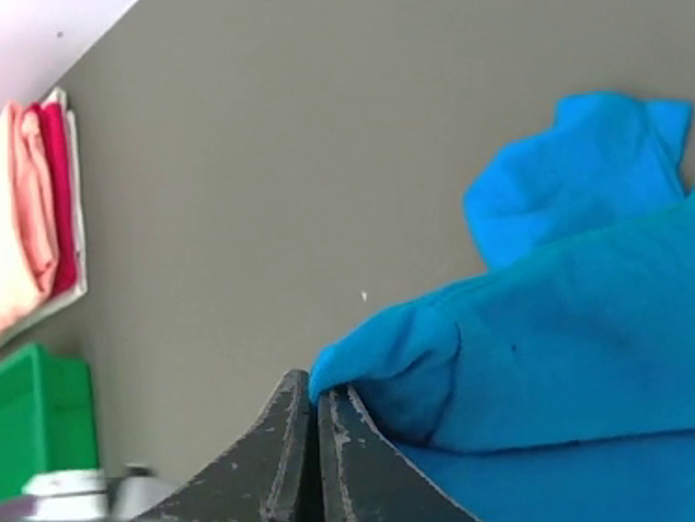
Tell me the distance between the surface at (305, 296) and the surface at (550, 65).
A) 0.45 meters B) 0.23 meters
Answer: B)
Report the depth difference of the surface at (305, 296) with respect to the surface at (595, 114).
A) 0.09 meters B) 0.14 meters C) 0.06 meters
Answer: B)
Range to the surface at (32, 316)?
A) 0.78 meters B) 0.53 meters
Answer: A)
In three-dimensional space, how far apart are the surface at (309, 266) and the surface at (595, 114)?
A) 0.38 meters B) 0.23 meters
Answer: B)
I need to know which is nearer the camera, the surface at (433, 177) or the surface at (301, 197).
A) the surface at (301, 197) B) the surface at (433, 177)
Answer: B)
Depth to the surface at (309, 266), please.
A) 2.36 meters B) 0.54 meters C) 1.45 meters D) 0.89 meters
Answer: B)
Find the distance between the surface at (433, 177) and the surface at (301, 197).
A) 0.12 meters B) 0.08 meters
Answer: A)
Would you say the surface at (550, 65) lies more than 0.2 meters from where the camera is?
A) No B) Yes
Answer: B)
